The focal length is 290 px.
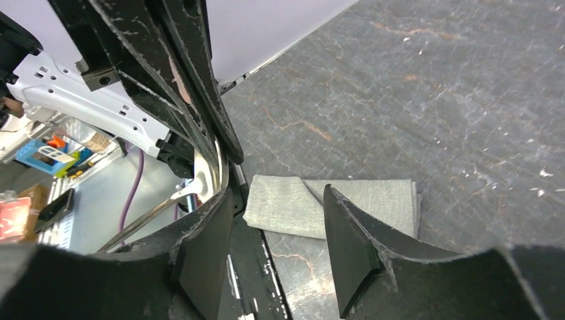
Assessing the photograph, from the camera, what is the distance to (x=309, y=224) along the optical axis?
404 millimetres

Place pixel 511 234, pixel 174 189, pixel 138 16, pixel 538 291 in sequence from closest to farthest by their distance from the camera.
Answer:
1. pixel 538 291
2. pixel 138 16
3. pixel 511 234
4. pixel 174 189

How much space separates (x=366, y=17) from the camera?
23.66 inches

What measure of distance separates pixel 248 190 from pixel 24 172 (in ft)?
10.99

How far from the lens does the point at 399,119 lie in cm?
44.8

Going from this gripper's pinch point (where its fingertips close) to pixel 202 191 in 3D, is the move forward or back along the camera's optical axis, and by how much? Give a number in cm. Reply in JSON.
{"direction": "forward", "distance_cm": 2.3}

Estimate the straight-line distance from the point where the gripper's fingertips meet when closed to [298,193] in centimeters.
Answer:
28.7

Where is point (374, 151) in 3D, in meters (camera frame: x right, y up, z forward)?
(0.143, 0.014, 0.441)

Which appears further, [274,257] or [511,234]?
[274,257]

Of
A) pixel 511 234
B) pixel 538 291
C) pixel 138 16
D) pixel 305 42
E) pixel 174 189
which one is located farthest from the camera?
pixel 305 42

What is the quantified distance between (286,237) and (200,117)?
1.070 feet

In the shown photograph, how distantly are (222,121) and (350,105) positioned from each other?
39.5 centimetres

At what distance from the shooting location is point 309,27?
69.9 centimetres

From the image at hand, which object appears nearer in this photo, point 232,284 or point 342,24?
point 232,284

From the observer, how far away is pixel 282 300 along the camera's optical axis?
39.2cm

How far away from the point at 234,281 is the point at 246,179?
175 mm

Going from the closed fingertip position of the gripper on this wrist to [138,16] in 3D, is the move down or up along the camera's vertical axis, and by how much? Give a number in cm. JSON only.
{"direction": "up", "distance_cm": 7.8}

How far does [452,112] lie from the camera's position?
0.41 meters

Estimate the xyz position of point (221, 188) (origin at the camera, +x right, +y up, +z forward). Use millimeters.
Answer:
(-32, -15, 155)

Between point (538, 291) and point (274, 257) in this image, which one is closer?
point (538, 291)

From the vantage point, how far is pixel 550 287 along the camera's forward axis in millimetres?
32

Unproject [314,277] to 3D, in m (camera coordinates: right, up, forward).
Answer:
(0.045, -0.157, 0.389)

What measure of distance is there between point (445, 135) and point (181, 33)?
38.9 cm

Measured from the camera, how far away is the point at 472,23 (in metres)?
0.48

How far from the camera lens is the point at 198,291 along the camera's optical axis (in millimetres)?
87

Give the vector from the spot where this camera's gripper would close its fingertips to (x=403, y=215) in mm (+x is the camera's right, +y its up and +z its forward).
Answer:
(152, -50, 203)

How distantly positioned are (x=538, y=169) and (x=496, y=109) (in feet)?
0.32
